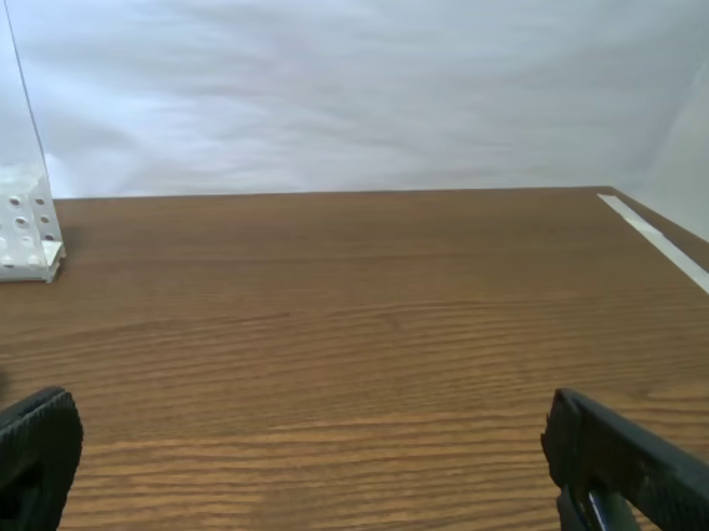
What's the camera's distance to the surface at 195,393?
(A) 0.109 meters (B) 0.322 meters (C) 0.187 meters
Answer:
B
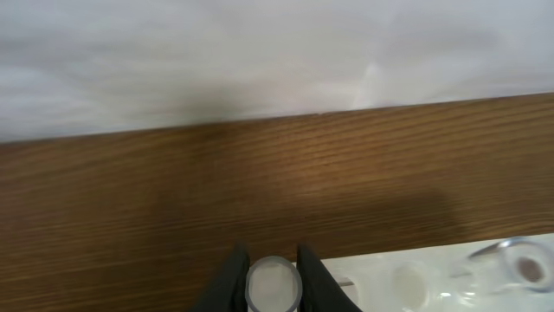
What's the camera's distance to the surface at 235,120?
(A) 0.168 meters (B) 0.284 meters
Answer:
B
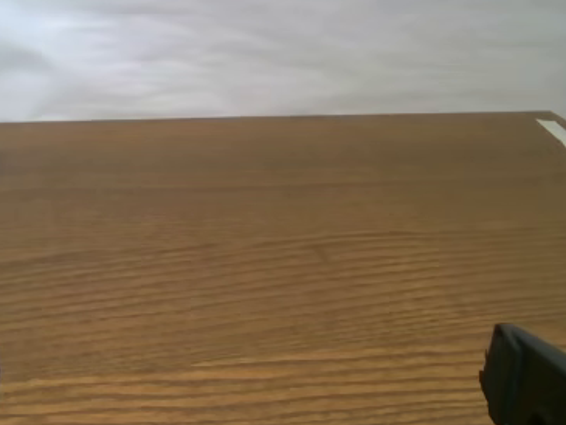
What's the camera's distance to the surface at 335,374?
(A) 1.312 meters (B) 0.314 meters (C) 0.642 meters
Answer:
B
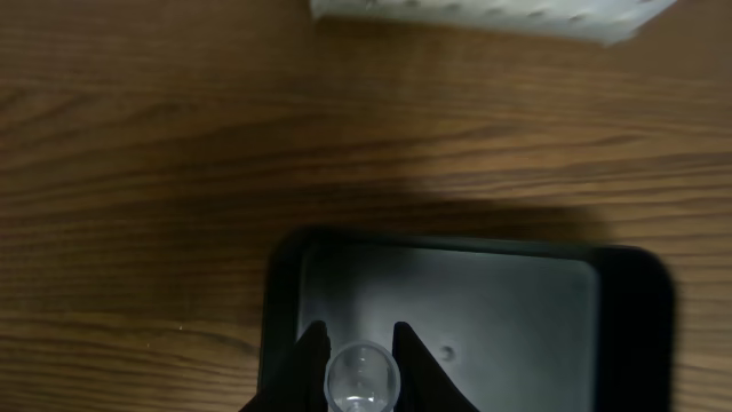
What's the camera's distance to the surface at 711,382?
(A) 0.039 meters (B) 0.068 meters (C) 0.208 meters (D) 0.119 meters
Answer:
C
